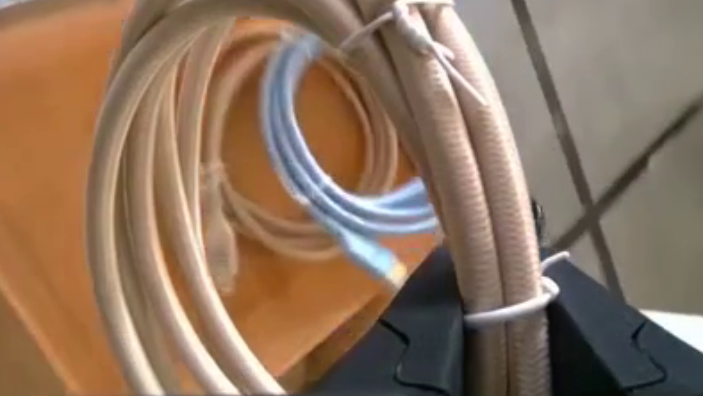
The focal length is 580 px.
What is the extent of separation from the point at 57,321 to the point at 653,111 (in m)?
2.548

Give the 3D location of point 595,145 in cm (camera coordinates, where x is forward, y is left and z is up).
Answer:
(207.8, -92.3, 19.8)

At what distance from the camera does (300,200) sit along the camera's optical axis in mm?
328

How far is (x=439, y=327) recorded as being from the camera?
7.3 cm

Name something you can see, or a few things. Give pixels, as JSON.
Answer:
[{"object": "coiled beige cable", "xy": [380, 156]}]

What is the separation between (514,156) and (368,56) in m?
0.027

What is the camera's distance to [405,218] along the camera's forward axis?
33.5 centimetres

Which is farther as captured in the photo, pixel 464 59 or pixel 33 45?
pixel 33 45

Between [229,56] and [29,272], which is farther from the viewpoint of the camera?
[229,56]

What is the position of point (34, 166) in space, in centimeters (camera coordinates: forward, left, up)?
(30.1, 14.9, 1.5)

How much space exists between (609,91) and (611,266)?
0.690 m

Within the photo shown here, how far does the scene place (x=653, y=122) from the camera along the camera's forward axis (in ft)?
7.704

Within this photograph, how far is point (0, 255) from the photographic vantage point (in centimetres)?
29.6

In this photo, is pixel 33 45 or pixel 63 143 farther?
pixel 63 143

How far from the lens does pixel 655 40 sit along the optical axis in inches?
92.98

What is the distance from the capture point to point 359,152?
393 millimetres

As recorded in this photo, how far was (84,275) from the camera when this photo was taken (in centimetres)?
31.4

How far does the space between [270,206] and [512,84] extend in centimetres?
160.6
